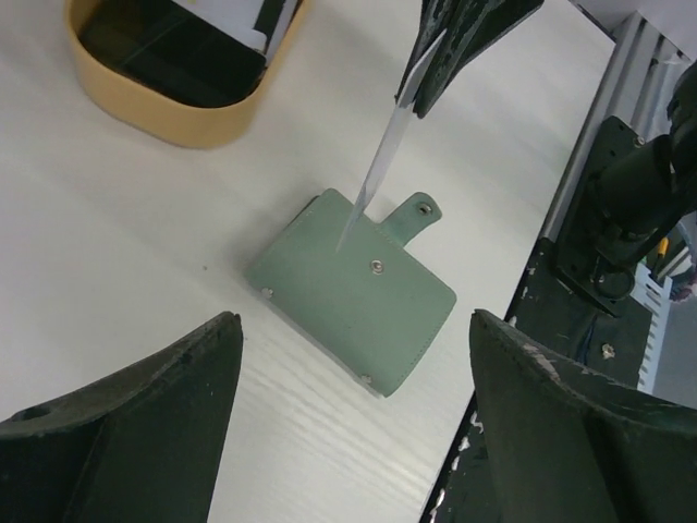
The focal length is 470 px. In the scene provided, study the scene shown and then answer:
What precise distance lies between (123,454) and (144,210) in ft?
0.66

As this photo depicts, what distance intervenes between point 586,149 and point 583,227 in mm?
89

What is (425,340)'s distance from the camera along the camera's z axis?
0.27 m

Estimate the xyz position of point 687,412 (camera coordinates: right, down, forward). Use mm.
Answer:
(53, 23, 71)

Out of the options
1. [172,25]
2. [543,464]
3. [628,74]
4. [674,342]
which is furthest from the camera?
[628,74]

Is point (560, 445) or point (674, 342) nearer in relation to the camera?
point (560, 445)

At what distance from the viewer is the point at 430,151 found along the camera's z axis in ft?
1.13

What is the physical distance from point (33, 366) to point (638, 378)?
14.93 inches

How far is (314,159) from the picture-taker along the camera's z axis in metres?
0.30

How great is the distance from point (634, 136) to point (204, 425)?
1.537 ft

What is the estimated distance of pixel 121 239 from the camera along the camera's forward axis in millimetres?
244

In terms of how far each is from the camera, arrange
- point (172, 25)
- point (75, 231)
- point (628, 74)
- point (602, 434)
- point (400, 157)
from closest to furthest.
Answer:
point (602, 434) < point (75, 231) < point (172, 25) < point (400, 157) < point (628, 74)

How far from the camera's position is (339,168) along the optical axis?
0.31 meters

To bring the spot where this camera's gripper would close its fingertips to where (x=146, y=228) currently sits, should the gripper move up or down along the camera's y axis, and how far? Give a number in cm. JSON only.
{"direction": "up", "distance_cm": 3.7}

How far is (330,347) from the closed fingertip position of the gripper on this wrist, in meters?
0.11

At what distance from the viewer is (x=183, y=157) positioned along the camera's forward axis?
0.889ft

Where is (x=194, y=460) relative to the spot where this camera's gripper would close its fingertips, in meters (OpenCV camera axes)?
(-0.036, 0.026, -0.043)

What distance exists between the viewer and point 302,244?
0.26 meters

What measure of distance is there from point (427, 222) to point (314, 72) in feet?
0.45

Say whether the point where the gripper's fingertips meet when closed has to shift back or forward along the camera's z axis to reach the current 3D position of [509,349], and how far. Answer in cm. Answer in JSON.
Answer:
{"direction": "back", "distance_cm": 4.2}

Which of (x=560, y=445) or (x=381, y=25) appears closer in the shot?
(x=560, y=445)

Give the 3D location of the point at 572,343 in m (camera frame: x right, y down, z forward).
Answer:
(0.159, 0.058, 0.329)

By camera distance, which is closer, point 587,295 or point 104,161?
point 104,161

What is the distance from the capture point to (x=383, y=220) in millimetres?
308

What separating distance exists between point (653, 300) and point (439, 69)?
1.071 ft

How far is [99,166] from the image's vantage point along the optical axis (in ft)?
0.83

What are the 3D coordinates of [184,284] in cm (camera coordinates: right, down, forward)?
(-8.5, 1.2, 24.7)
